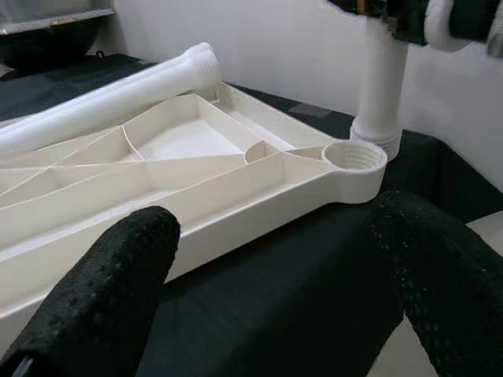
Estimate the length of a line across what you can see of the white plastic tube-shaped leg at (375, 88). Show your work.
Actual size ≈ 4.3 cm
Edges: (360, 86), (400, 92)
Apparent size = √((400 - 360)² + (92 - 86)²) = 40 px
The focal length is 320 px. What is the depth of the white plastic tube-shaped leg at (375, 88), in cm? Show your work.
Depth = focal length × actual size / apparent size = 320 × 4.3 / 40 = 34.4 cm
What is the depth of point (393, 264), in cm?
8.6
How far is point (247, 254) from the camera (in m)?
0.28
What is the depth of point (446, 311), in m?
0.07
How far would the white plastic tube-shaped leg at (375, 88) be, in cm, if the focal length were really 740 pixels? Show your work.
Depth = focal length × actual size / apparent size = 740 × 4.3 / 40 = 79.5 cm
